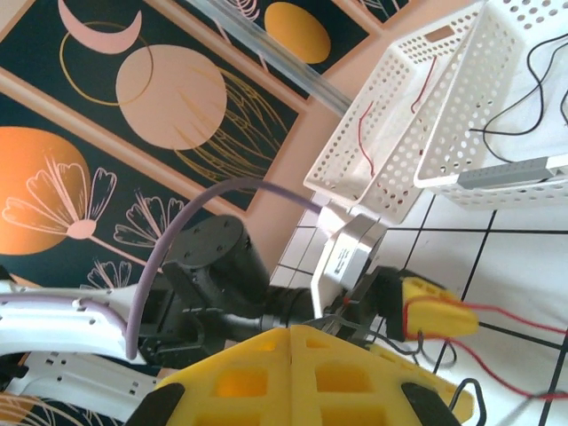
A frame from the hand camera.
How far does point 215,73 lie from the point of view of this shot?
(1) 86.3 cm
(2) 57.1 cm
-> 1
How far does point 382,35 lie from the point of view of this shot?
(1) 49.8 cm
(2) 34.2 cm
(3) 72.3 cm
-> 3
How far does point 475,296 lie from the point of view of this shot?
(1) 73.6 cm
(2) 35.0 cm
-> 2
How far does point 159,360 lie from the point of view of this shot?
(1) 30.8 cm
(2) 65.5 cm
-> 1
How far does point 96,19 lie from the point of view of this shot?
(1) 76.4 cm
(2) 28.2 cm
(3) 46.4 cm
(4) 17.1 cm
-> 1
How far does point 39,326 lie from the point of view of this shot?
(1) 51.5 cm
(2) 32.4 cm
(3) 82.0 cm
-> 2
